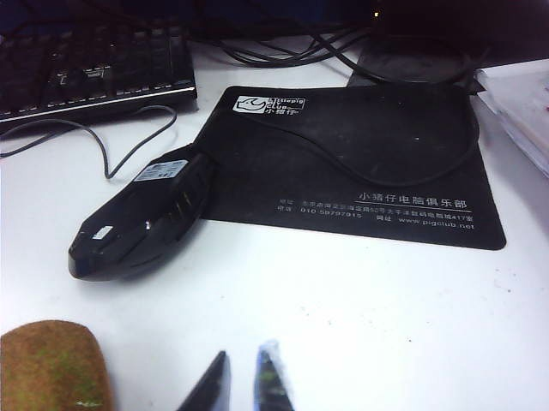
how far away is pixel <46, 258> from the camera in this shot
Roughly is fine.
269 mm

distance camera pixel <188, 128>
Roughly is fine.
386 mm

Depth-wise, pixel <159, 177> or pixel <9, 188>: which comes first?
pixel <159, 177>

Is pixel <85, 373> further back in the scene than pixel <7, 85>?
no

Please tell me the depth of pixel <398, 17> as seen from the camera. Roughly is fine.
442 mm

